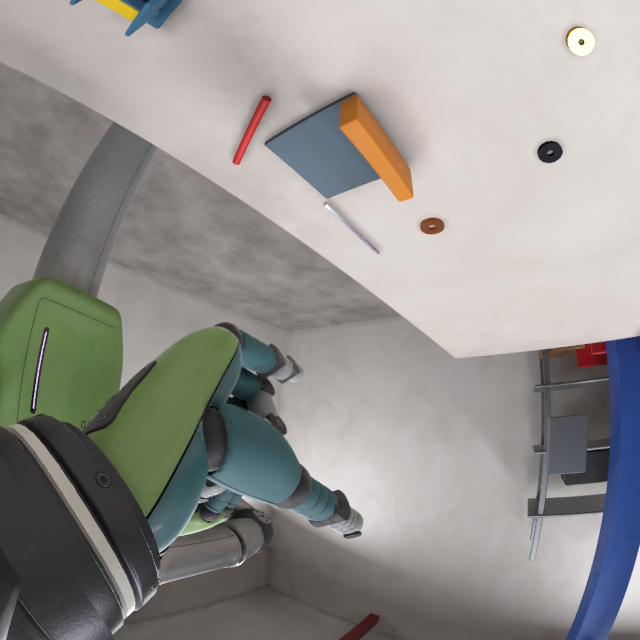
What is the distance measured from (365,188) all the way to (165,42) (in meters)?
0.340

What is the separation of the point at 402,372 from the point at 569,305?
2631 millimetres

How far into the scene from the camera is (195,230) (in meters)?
2.068

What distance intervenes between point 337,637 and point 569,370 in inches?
151.62

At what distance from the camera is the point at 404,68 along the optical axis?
235mm

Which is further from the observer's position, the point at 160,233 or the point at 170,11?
the point at 160,233

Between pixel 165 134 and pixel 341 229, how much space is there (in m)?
0.341

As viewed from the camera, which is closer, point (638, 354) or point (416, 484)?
point (638, 354)

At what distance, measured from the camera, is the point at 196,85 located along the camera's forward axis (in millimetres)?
261

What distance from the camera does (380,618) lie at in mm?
2353

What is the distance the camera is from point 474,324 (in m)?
0.993

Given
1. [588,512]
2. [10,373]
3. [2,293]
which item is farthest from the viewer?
[2,293]

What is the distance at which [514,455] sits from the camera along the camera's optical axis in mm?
2298

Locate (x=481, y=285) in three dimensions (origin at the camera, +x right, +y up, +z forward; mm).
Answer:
(407, 87, 701)

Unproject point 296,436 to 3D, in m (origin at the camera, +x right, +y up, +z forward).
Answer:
(-0.314, -1.555, 3.908)

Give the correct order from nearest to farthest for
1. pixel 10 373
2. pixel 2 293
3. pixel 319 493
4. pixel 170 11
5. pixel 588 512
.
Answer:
pixel 319 493, pixel 170 11, pixel 10 373, pixel 588 512, pixel 2 293

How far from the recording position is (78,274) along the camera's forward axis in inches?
17.11

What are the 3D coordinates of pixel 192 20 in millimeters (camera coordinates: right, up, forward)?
(-125, 293, 180)

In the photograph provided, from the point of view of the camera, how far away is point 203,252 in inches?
94.01

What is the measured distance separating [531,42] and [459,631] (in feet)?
13.569

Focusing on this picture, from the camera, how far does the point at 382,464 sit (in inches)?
121.70

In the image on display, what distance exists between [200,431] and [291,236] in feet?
6.964

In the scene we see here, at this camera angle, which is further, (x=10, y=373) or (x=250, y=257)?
(x=250, y=257)
